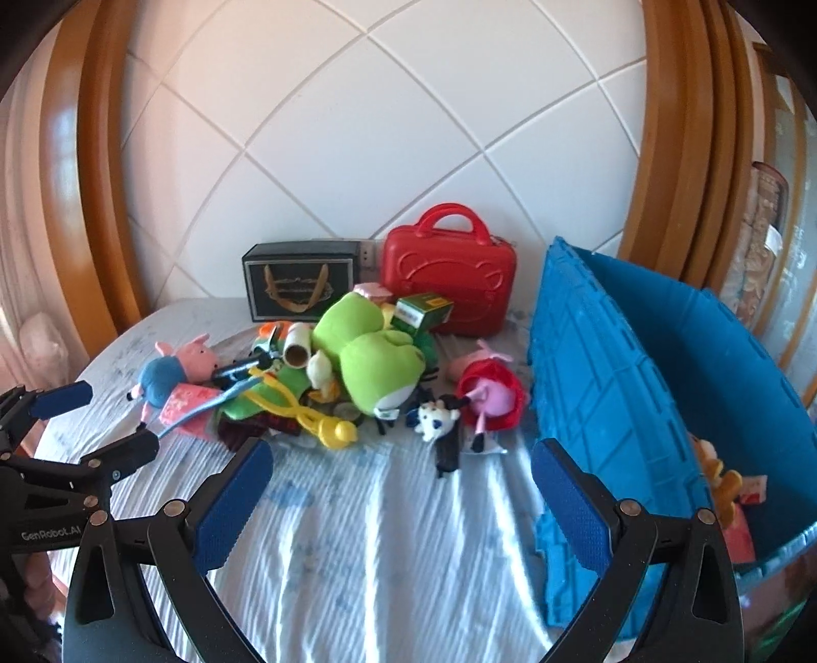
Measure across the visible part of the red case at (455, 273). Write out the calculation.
True size ≈ 30.2 cm
Opposite edges: (403, 226), (504, 317)
Size in pixels = sqrt((504 - 403)^2 + (317 - 226)^2) = 136 px
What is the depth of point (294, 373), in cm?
49.2
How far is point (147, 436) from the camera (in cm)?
12.2
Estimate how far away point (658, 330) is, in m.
0.50
